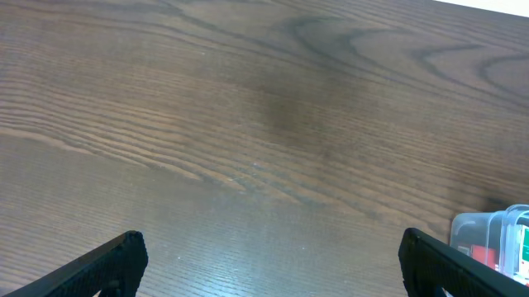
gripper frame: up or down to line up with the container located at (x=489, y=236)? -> down
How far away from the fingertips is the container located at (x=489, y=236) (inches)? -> 12.9in
